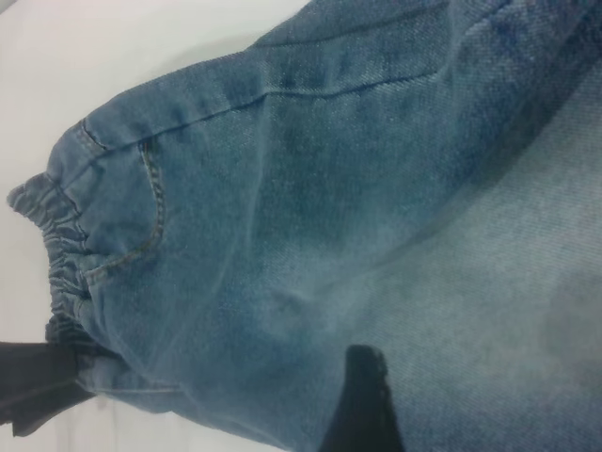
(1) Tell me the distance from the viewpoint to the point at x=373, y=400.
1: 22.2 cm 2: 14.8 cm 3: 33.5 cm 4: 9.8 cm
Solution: 4
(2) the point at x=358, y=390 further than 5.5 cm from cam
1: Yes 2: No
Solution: 1
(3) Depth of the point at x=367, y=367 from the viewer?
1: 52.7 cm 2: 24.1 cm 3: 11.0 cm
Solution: 3
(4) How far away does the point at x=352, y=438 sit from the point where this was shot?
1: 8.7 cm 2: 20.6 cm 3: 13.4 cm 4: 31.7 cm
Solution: 1
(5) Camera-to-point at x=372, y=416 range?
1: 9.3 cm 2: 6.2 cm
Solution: 1
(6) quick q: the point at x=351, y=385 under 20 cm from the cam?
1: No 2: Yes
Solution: 2
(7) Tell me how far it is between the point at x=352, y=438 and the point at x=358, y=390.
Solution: 1.5 cm
